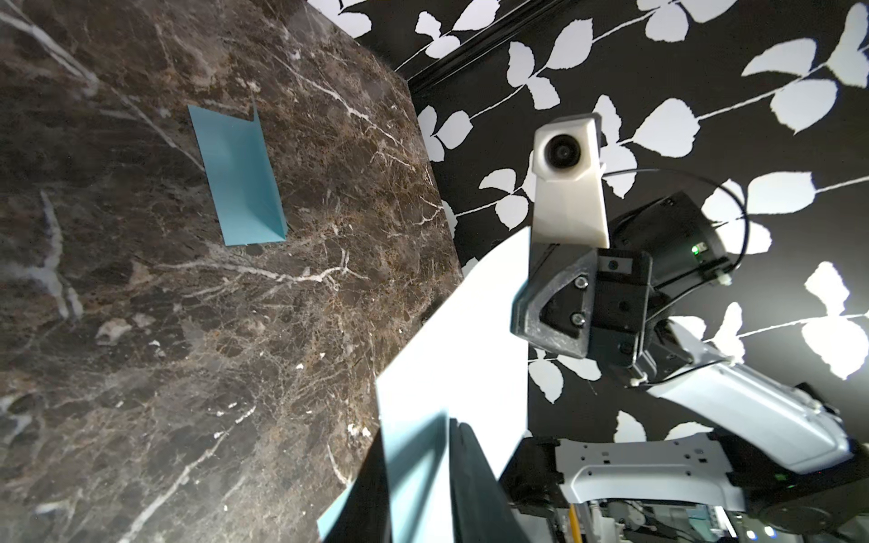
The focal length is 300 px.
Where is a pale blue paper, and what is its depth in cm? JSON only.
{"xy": [231, 140], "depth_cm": 28.5}
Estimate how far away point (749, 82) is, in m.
0.54
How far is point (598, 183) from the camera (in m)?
0.18
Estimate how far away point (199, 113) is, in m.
0.27
